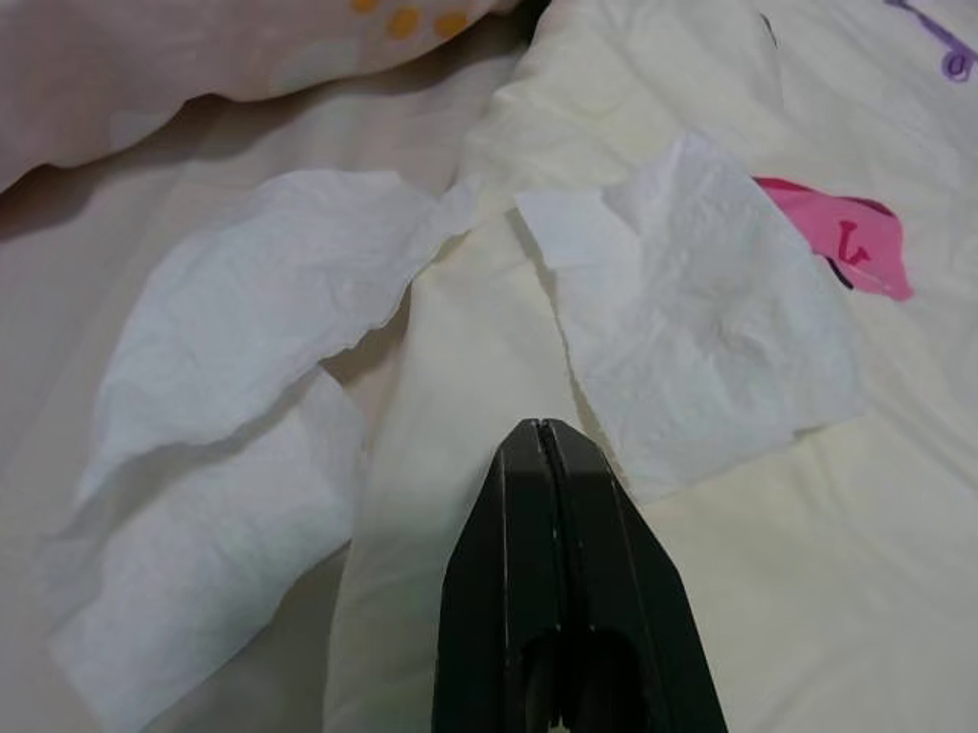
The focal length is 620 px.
Q: Does the small white tissue @ 708,332 fit in 3 centimeters of space side to side? Write 1 for yes and 0 for no.
A: 0
